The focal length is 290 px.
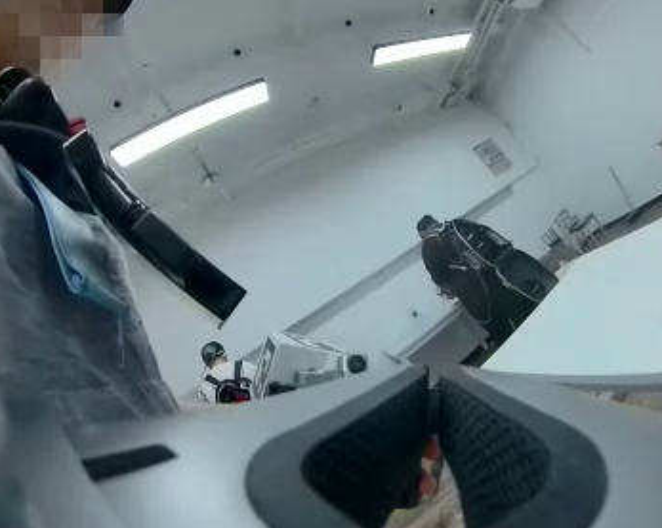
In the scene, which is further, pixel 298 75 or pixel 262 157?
pixel 262 157

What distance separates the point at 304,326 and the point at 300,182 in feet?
5.187

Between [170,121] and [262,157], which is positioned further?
[262,157]

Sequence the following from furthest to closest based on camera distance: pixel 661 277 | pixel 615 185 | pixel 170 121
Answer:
pixel 615 185 → pixel 170 121 → pixel 661 277

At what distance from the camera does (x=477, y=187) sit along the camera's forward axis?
3.290 metres

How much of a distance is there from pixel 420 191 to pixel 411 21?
1.953m

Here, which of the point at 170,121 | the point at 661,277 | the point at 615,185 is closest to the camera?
the point at 661,277

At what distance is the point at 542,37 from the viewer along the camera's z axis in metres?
2.172

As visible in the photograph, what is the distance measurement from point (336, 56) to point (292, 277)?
2268 millimetres

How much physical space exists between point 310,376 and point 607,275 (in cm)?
74.1

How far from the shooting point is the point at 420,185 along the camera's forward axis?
129.89 inches

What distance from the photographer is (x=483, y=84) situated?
3447mm

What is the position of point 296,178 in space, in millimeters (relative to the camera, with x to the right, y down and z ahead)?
(-420, -968, 3321)

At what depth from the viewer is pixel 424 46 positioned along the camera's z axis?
206.3 centimetres

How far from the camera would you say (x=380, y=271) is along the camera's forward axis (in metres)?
3.081

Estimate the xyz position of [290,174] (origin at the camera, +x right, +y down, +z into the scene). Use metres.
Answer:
(-0.490, -1.014, 3.333)

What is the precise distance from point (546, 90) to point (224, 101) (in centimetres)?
370.4

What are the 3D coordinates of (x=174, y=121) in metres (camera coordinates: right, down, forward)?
(-1.131, -0.922, 1.868)

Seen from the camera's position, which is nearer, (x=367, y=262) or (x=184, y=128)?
(x=184, y=128)

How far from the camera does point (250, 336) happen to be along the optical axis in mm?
2962

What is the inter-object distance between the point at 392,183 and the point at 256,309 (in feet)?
6.684

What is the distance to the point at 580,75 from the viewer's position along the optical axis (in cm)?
203.0

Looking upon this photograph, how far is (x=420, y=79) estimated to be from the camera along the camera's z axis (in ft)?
10.097
